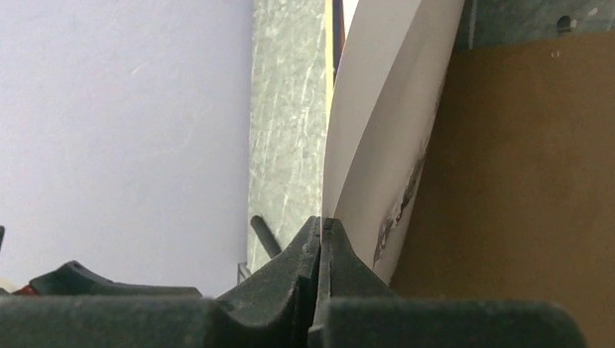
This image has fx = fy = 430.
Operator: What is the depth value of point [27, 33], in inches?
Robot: 24.6 in.
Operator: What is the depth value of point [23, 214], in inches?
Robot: 26.2 in.
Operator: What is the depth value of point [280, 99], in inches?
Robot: 23.4 in.
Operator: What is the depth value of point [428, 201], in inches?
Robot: 12.1 in.
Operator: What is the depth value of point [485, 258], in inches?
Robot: 10.1 in.
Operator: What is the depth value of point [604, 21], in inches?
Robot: 7.3 in.
